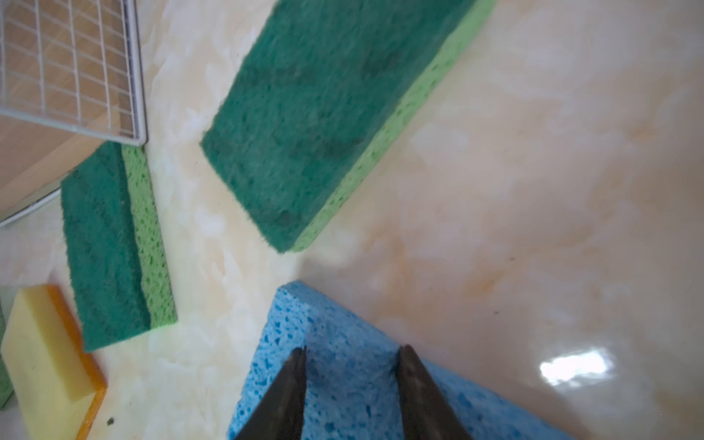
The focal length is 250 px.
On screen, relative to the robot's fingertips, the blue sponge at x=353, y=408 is lower.
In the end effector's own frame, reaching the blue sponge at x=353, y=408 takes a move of 0.1 inches to the right, 0.3 inches down and 0.5 inches back.
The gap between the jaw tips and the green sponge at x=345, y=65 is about 4.0 inches.
